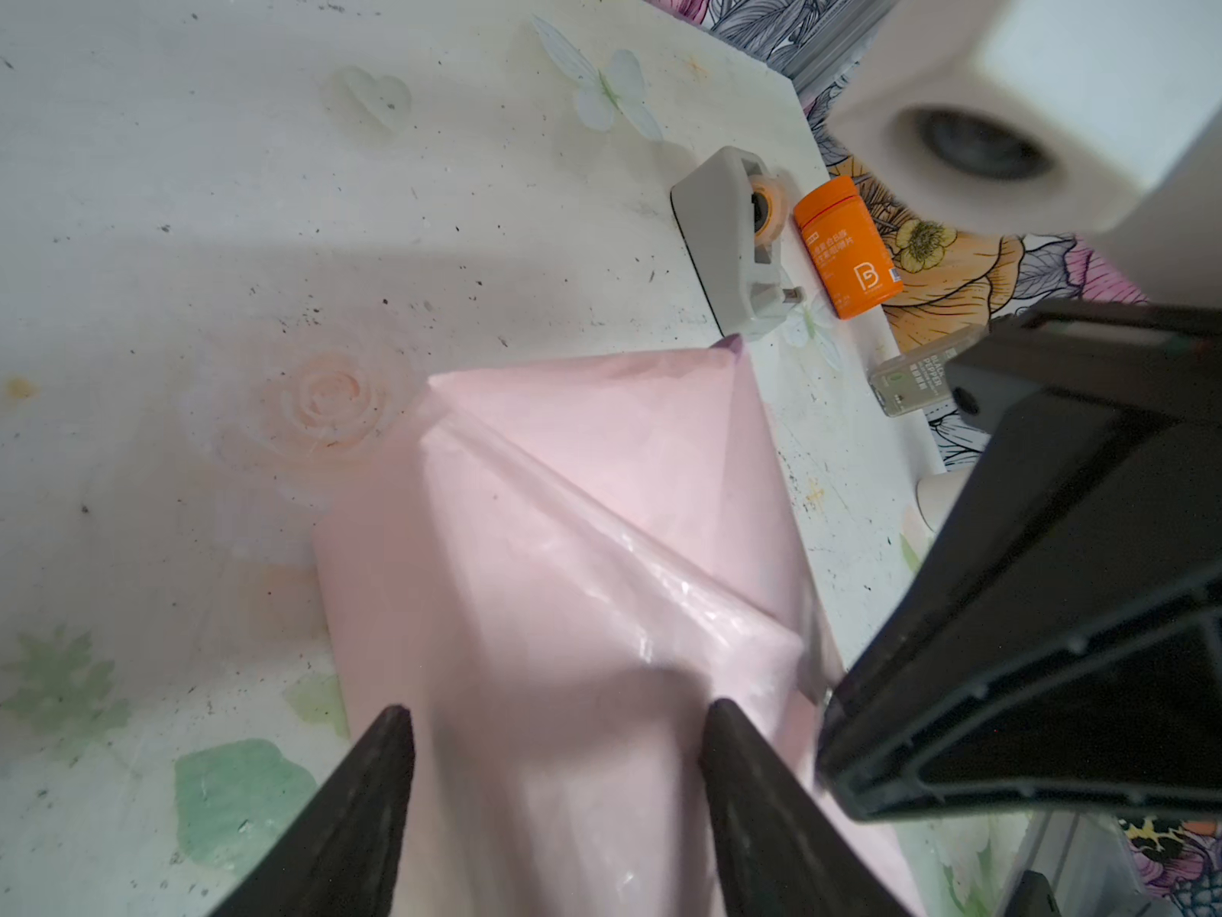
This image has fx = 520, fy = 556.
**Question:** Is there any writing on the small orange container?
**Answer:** Yes, there is.

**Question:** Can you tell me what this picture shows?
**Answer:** A dark gripper is reaching over a folded pink item on a worn, pale patterned surface, with a few small objects near the far edge.

**Question:** How long is the orange bottle seen at (847, 247) in reality, in cm?
**Answer:** 11.1

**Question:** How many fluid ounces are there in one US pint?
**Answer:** There are 16 US fluid ounces in one US pint.

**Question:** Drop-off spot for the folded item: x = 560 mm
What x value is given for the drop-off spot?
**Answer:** 560 mm

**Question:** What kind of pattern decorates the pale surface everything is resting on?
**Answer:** It has faded flowers, leaves and butterfly-like shapes on a whitish background.

